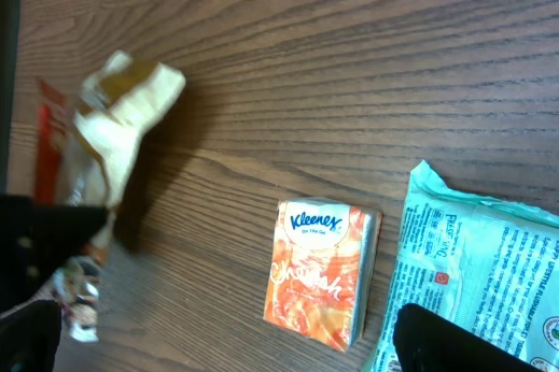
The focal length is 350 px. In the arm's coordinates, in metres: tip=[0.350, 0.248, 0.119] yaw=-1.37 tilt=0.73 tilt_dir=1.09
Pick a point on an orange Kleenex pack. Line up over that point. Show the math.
Orange Kleenex pack: at (326, 230)
Where the gripper would land: (341, 262)
Gap right in the image ≈ -0.007 m
Gap up in the image ≈ 0.016 m
Image right, in the arm's axes = (cos(yaw), sin(yaw)) = (cos(-1.37), sin(-1.37)) = (0.199, -0.980)
Image up, in the arm's axes = (-sin(yaw), cos(yaw)) = (0.980, 0.199)
Move = gap right × image right + gap up × image up = -0.007 × (0.199, -0.980) + 0.016 × (0.980, 0.199) = (0.014, 0.010) m
New position = tip + move = (0.350, 0.248) + (0.014, 0.010) = (0.364, 0.258) m
Length of the move = √(0.014² + 0.010²) = 0.017 m
Lined up to begin with (within 0.02 m)? 0.017 < 0.02, so yes
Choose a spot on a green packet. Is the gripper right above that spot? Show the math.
Green packet: at (487, 259)
Where the gripper would land: (341, 262)
Gap right in the image ≈ 0.060 m
Gap up in the image ≈ 0.008 m
Image right, in the arm's axes = (cos(yaw), sin(yaw)) = (cos(-1.37), sin(-1.37)) = (0.199, -0.980)
Image up, in the arm's axes = (-sin(yaw), cos(yaw)) = (0.980, 0.199)
Move = gap right × image right + gap up × image up = 0.060 × (0.199, -0.980) + 0.008 × (0.980, 0.199) = (0.020, -0.057) m
New position = tip + move = (0.350, 0.248) + (0.020, -0.057) = (0.370, 0.191) m
Length of the move = √(0.020² + (-0.057)²) = 0.060 m
Lined up (within 0.02 m)? 0.060 ≥ 0.02, so no
